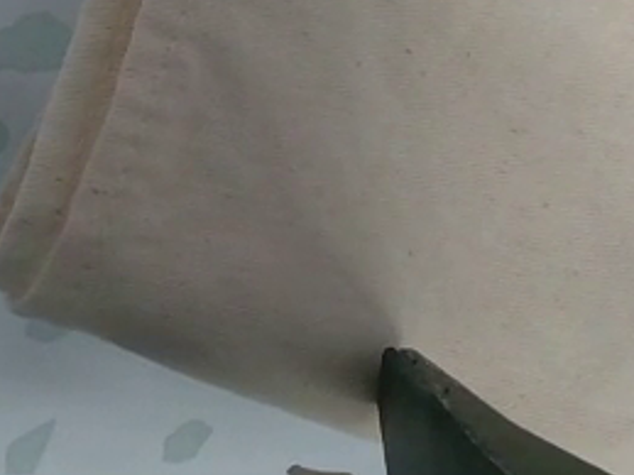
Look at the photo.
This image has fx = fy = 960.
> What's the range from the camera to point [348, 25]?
roughly 134 millimetres
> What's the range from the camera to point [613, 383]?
roughly 173 millimetres
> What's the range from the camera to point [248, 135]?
roughly 140 millimetres
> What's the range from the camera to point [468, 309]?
roughly 161 millimetres
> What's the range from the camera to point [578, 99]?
roughly 146 millimetres
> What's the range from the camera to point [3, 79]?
roughly 134 millimetres
